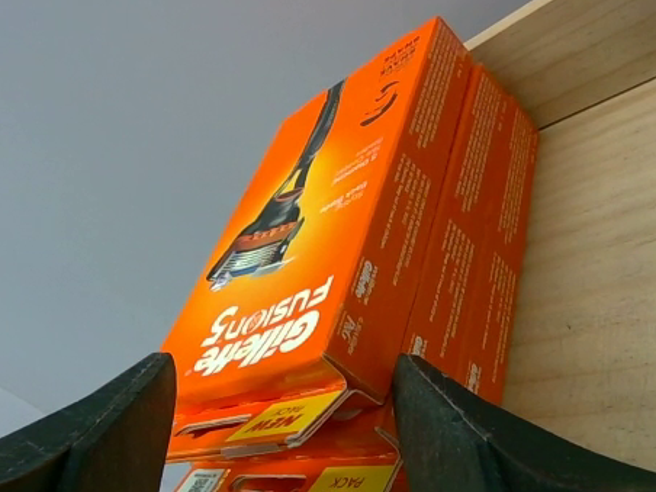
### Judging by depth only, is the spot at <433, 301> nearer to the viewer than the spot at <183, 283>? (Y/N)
Y

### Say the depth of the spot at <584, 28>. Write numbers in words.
Twenty-four centimetres

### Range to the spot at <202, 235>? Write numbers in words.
Forty-eight centimetres

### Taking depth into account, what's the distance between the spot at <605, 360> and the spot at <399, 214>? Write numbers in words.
Eight centimetres

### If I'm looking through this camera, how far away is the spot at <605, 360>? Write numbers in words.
Seventeen centimetres

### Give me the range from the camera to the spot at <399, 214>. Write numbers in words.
Eighteen centimetres

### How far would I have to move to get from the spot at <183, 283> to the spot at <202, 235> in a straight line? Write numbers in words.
Seven centimetres

